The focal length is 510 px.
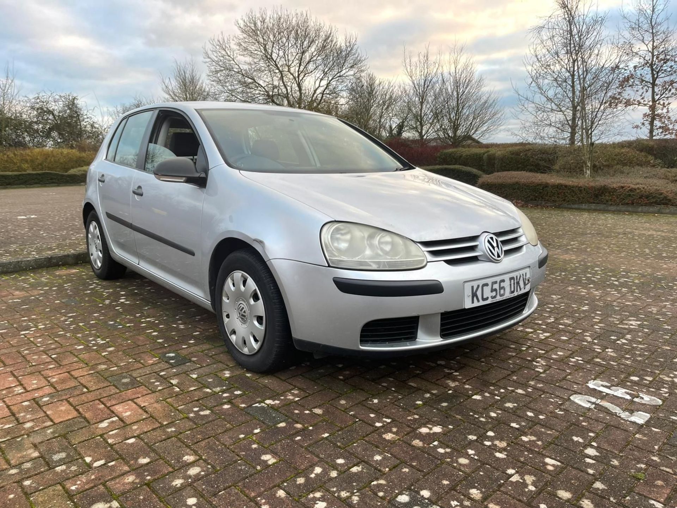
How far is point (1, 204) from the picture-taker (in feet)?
45.9

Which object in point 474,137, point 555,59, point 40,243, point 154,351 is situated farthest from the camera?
point 474,137

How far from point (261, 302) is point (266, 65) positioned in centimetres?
2785

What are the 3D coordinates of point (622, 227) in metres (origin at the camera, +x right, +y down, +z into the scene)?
(5.24, -0.48, 9.48)

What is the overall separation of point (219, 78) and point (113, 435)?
28825mm

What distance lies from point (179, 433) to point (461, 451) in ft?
4.17

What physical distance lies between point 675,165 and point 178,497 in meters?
20.2

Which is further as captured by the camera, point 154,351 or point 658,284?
point 658,284

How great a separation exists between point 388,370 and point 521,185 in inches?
486

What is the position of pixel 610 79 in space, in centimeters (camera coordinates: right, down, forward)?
(777, -497, 1470)

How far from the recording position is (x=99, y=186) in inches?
186

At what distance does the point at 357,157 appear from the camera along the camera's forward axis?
383 cm

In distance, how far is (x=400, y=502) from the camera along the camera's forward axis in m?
1.91

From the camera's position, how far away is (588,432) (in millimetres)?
2396

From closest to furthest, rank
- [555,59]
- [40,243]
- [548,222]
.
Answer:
[40,243] → [548,222] → [555,59]

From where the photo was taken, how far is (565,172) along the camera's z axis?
16.6m

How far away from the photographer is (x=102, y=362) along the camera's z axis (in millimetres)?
3141

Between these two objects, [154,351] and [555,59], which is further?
[555,59]

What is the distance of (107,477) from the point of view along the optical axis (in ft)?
6.70

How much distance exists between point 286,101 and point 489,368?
89.2 feet

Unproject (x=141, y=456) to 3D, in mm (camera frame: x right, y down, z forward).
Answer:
(-833, 857, 2182)

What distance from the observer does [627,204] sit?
485 inches

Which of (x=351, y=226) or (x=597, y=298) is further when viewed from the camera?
(x=597, y=298)
